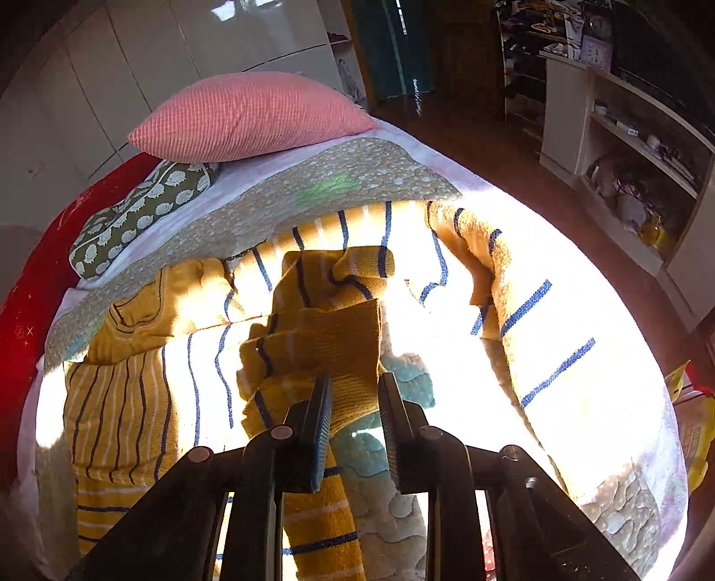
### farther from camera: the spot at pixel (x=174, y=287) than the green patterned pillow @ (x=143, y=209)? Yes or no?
no

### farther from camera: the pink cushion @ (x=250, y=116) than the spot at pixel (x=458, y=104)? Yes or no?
no

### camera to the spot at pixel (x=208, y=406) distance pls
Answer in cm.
17.8

